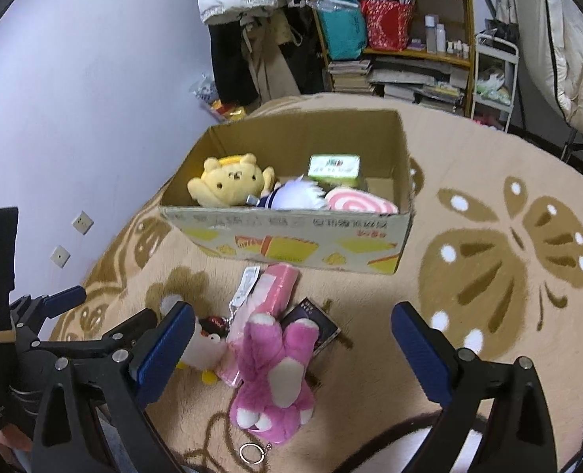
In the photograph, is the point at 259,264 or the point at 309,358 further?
the point at 259,264

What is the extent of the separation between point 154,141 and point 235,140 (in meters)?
0.986

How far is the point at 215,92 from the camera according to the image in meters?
1.009

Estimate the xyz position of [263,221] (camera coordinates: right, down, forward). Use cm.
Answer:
(-2.3, -1.3, 20.2)

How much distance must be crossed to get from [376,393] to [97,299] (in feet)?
1.517

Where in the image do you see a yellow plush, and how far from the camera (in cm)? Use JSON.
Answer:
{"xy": [231, 186], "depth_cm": 28.1}

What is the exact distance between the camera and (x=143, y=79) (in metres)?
0.810

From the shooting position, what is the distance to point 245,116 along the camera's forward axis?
3.699ft

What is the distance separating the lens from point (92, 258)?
3.000 ft

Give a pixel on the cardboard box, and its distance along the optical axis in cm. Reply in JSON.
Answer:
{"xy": [294, 241], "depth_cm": 22.3}

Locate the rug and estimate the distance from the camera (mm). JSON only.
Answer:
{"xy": [491, 249], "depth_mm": 217}

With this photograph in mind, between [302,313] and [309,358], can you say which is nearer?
[309,358]

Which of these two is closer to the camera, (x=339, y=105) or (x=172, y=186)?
(x=172, y=186)

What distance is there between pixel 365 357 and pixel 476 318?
0.410 ft

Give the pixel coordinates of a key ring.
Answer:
(251, 453)

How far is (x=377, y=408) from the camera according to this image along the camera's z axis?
170 mm

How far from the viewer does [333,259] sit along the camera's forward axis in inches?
9.46

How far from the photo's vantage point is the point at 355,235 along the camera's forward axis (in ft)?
0.632

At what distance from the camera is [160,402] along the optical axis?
0.206m

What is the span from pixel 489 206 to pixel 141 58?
1.339 m

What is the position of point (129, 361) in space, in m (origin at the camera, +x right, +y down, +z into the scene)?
(-0.055, 0.043, 0.062)
